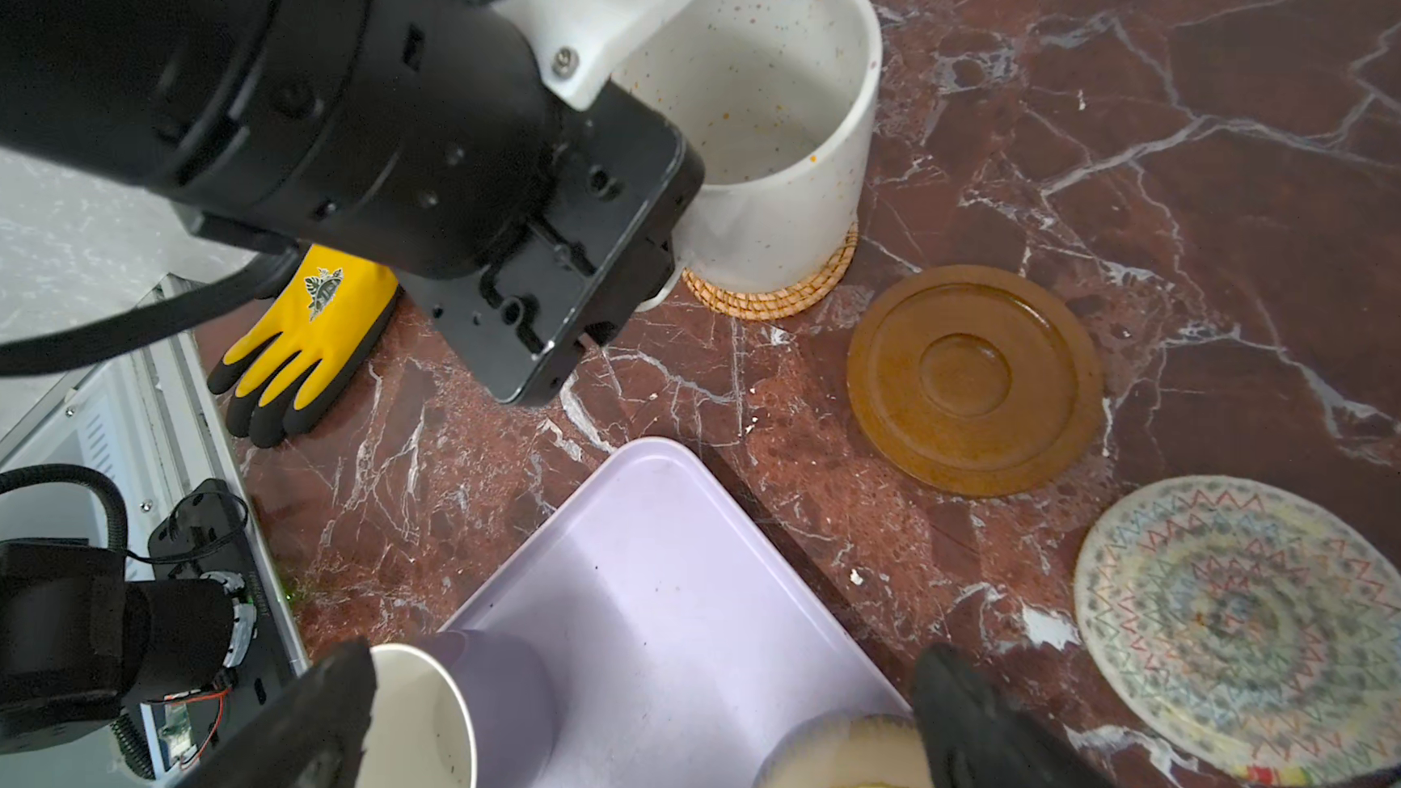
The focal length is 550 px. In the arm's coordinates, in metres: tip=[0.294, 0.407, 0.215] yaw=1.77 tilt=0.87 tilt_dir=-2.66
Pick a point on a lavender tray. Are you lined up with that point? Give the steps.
Lavender tray: at (689, 645)
Spot straight below the gripper: (764, 611)
Error right in the picture ≈ -0.039 m
Error up in the picture ≈ -0.016 m
Picture right, in the arm's axes = (cos(yaw), sin(yaw)) = (cos(1.77), sin(1.77)) = (-0.198, 0.980)
Picture up, in the arm's axes = (-sin(yaw), cos(yaw)) = (-0.980, -0.198)
Move = error right × picture right + error up × picture up = -0.039 × (-0.198, 0.980) + (-0.016) × (-0.980, -0.198) = (0.023, -0.035) m
Target = tip + move = (0.294, 0.407) + (0.023, -0.035) = (0.317, 0.372) m
Length of the move = √(0.023² + (-0.035)²) = 0.042 m
Lined up (within 0.02 m)? 0.042 ≥ 0.02, so no
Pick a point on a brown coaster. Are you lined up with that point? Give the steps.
Brown coaster: at (975, 372)
Spot straight below the gripper: (764, 611)
Error right in the picture ≈ 0.111 m
Error up in the picture ≈ 0.104 m
Picture right, in the arm's axes = (cos(yaw), sin(yaw)) = (cos(1.77), sin(1.77)) = (-0.198, 0.980)
Picture up, in the arm's axes = (-sin(yaw), cos(yaw)) = (-0.980, -0.198)
Move = error right × picture right + error up × picture up = 0.111 × (-0.198, 0.980) + 0.104 × (-0.980, -0.198) = (-0.124, 0.088) m
Target = tip + move = (0.294, 0.407) + (-0.124, 0.088) = (0.170, 0.495) m
Length of the move = √((-0.124)² + 0.088²) = 0.152 m
Lined up (within 0.02 m)? 0.152 ≥ 0.02, so no
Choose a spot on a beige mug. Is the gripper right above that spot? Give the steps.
Beige mug: at (846, 777)
Spot straight below the gripper: (764, 611)
Error right in the picture ≈ 0.032 m
Error up in the picture ≈ -0.041 m
Picture right, in the arm's axes = (cos(yaw), sin(yaw)) = (cos(1.77), sin(1.77)) = (-0.198, 0.980)
Picture up, in the arm's axes = (-sin(yaw), cos(yaw)) = (-0.980, -0.198)
Move = error right × picture right + error up × picture up = 0.032 × (-0.198, 0.980) + (-0.041) × (-0.980, -0.198) = (0.034, 0.039) m
Target = tip + move = (0.294, 0.407) + (0.034, 0.039) = (0.328, 0.446) m
Length of the move = √(0.034² + 0.039²) = 0.052 m
Lined up (within 0.02 m)? 0.052 ≥ 0.02, so no
